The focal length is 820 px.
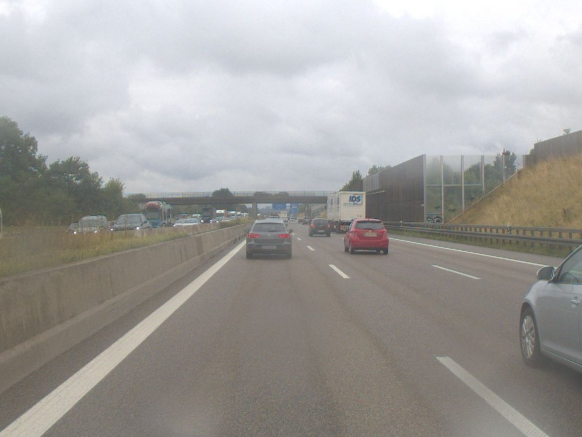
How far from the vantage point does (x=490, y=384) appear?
25.1 feet

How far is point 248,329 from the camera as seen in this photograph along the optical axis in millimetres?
11255

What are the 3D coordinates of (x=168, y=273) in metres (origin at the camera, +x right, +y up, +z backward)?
(-2.77, -1.18, -18.44)

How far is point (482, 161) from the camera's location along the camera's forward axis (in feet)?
257

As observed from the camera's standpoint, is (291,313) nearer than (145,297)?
Yes

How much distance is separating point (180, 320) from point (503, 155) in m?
70.3

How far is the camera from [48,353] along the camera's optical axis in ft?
27.7

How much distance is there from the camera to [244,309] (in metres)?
13.6

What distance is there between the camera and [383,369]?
8.31 metres

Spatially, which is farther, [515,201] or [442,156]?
[442,156]

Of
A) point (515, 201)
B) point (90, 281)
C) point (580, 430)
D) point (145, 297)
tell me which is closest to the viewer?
point (580, 430)

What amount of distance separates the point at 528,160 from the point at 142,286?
6919 cm

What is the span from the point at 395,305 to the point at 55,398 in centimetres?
849

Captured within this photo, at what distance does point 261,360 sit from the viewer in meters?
8.85

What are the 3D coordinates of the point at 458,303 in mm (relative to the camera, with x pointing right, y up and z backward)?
(3062, -1485, -14874)

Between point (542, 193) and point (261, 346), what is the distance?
55.8 metres

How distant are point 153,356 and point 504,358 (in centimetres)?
392

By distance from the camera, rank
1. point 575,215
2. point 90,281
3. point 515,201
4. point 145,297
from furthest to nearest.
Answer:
1. point 515,201
2. point 575,215
3. point 145,297
4. point 90,281

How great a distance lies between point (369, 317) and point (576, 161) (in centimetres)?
5522

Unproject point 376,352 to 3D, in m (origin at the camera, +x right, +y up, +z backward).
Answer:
(0.99, -1.47, -9.38)

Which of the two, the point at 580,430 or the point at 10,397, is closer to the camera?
the point at 580,430

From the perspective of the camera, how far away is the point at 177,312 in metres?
13.0

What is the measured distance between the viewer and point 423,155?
76367 millimetres
